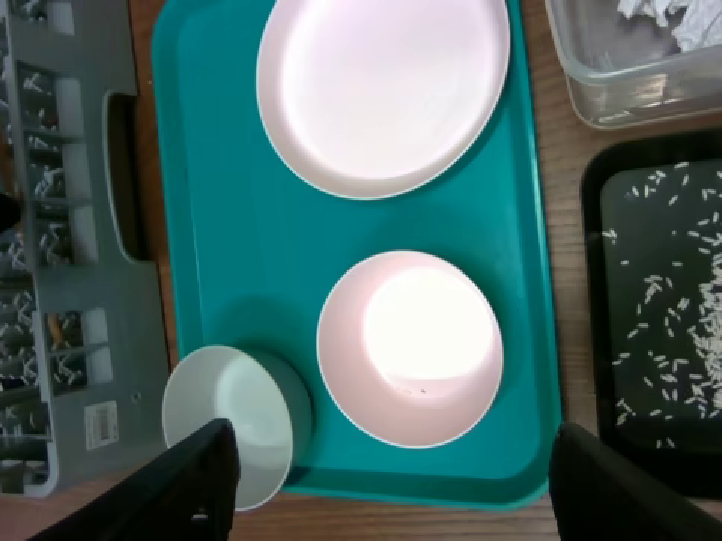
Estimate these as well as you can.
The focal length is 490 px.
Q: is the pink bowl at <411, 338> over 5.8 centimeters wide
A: Yes
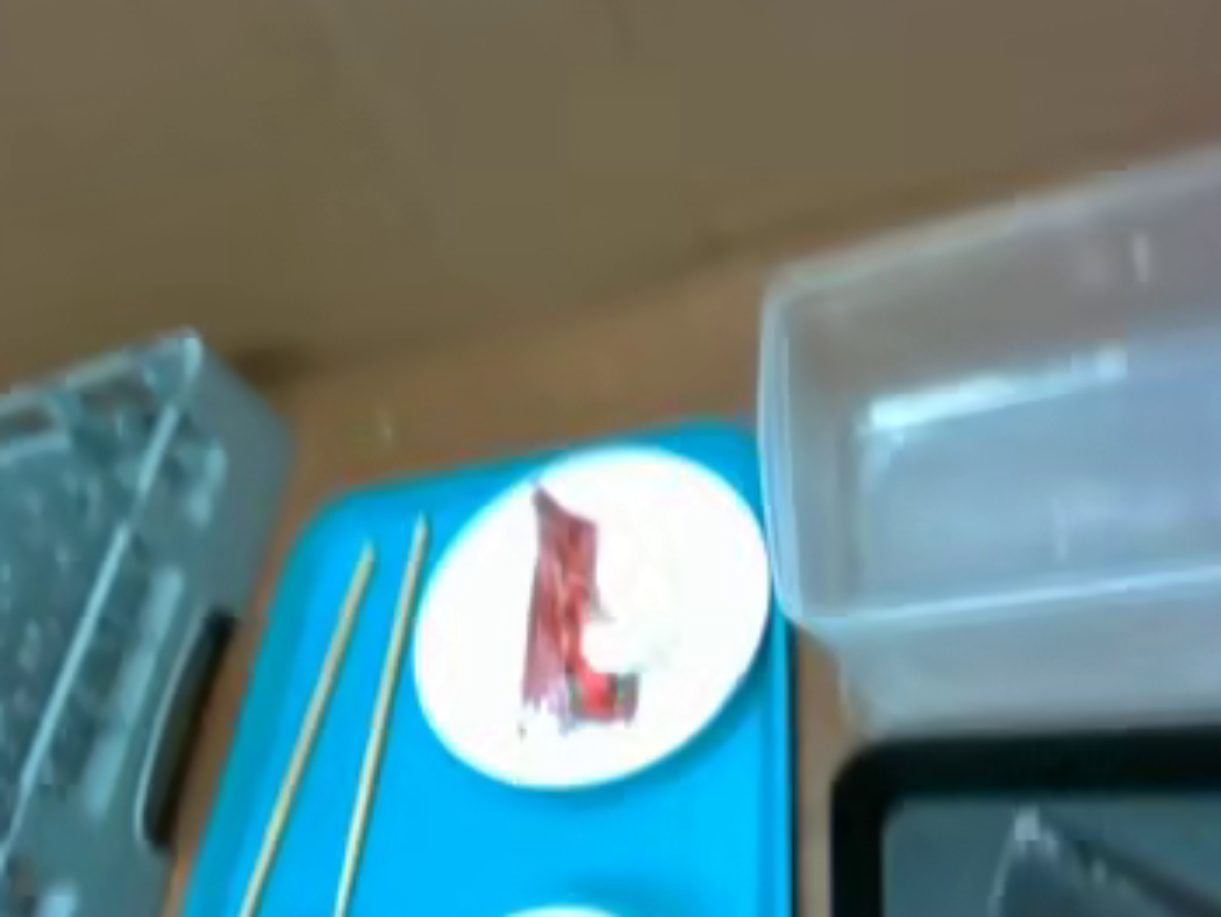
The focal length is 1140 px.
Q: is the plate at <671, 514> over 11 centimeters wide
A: Yes
